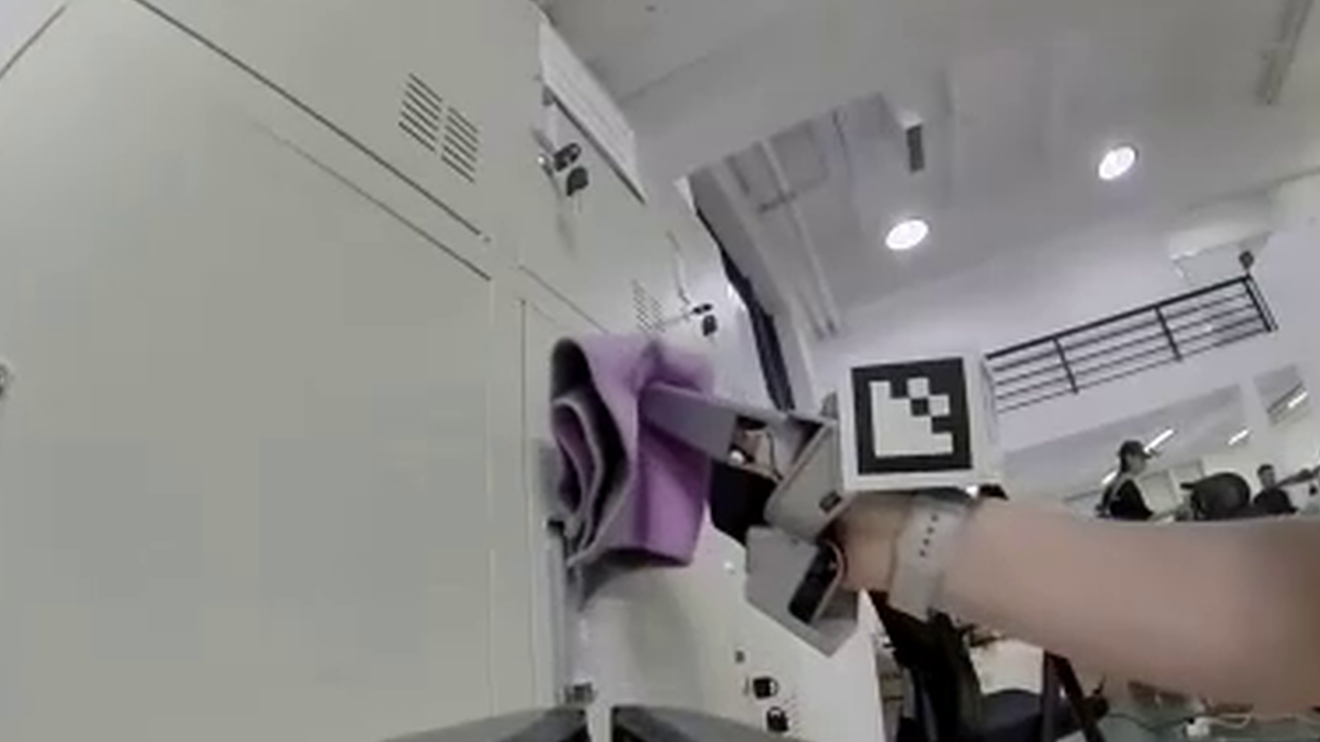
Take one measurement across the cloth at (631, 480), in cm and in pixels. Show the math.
Physical span ≈ 13.0 cm
Endpoints: (631, 341), (631, 561)
Span in the image = 561 − 341 = 220 px
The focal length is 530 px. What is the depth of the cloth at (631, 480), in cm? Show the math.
Distance = focal length × physical span ÷ span in the image = 530 × 13.0 ÷ 220 = 31.3 cm
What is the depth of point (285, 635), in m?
0.165
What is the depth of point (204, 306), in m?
0.169
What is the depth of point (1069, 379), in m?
4.850
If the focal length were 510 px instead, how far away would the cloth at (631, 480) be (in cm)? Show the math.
Distance = focal length × physical span ÷ span in the image = 510 × 13.0 ÷ 220 = 30.1 cm
